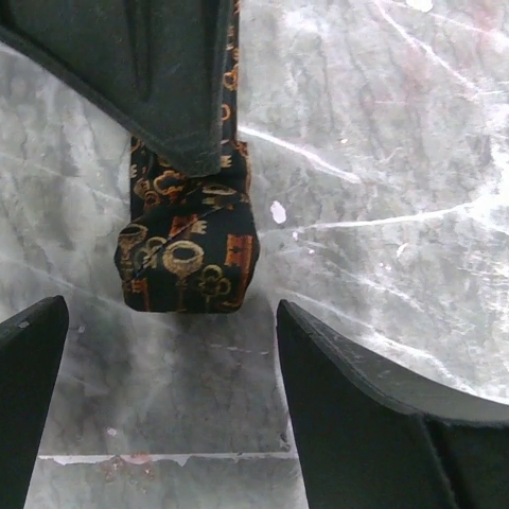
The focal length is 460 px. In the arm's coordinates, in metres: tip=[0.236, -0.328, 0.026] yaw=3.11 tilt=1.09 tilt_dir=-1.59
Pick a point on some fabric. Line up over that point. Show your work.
Fabric: at (188, 241)
Where the gripper would land: (169, 311)
Gap right in the image ≈ 0.006 m
Gap up in the image ≈ 0.017 m
Image right, in the arm's axes = (cos(yaw), sin(yaw)) = (cos(3.11), sin(3.11)) = (-1.000, 0.032)
Image up, in the arm's axes = (-sin(yaw), cos(yaw)) = (-0.032, -1.000)
Move = gap right × image right + gap up × image up = 0.006 × (-1.000, 0.032) + 0.017 × (-0.032, -1.000) = (-0.007, -0.017) m
Target = tip + move = (0.236, -0.328) + (-0.007, -0.017) = (0.229, -0.345) m
Distance to move = √((-0.007)² + (-0.017)²) = 0.018 m
Already lined up (within 0.02 m)? 0.018 < 0.02, so yes
